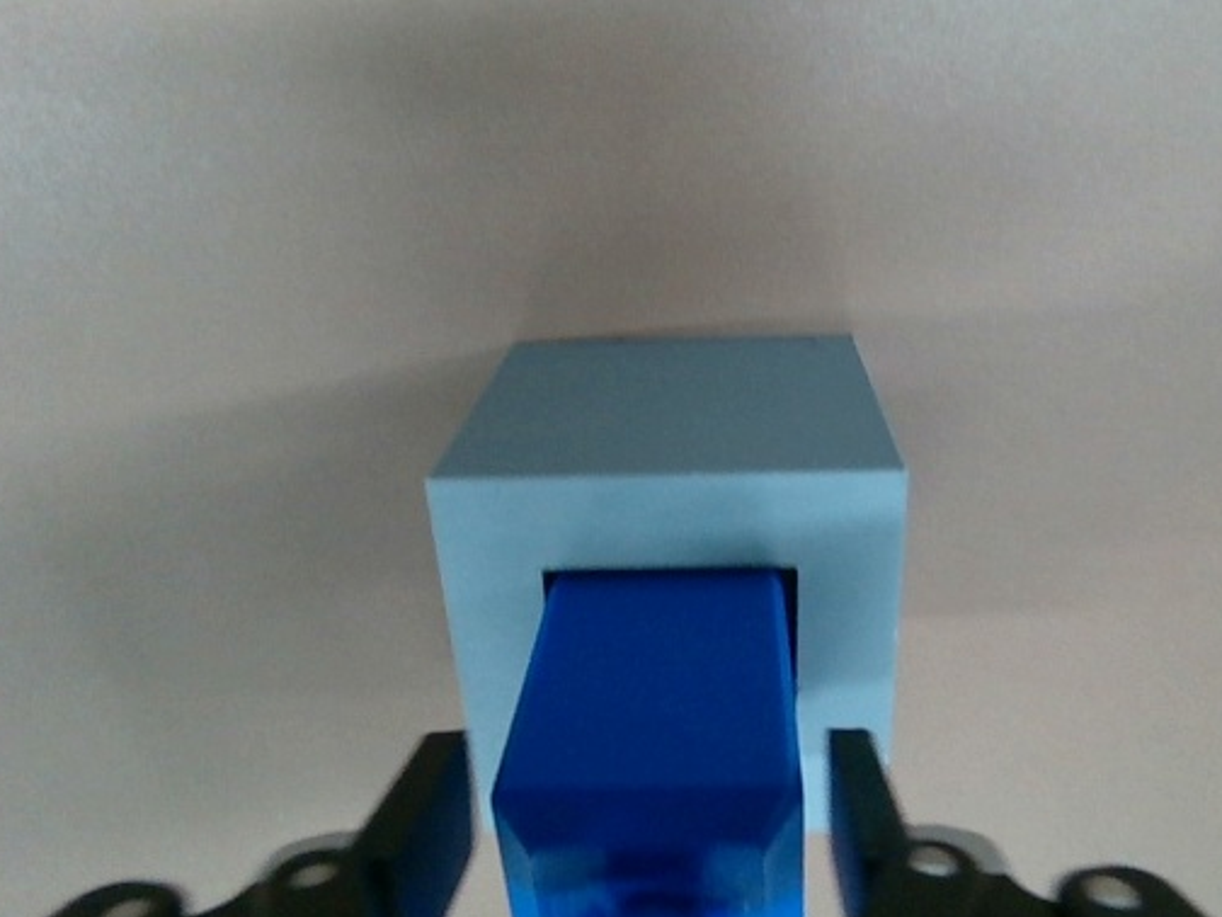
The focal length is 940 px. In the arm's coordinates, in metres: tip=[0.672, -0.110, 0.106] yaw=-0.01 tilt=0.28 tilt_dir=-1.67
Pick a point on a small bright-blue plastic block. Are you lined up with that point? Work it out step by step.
Small bright-blue plastic block: pixel (646, 794)
Where the gripper would land: (655, 747)
Error right in the picture ≈ 0.001 m
Error up in the picture ≈ 0.012 m (as if seen from straight overhead; perspective puts the point's pixel below the landing spot)
Picture right, in the arm's axes = (cos(yaw), sin(yaw)) = (cos(-0.01), sin(-0.01)) = (1.000, -0.010)
Picture up, in the arm's axes = (-sin(yaw), cos(yaw)) = (0.010, 1.000)
Move = error right × picture right + error up × picture up = 0.001 × (1.000, -0.010) + 0.012 × (0.010, 1.000) = (0.001, 0.012) m
Goal = tip + move = (0.672, -0.110) + (0.001, 0.012) = (0.673, -0.098) m
Length of the move = √(0.001² + 0.012²) = 0.012 m
Lined up (within 0.02 m)? 0.012 < 0.02, so yes
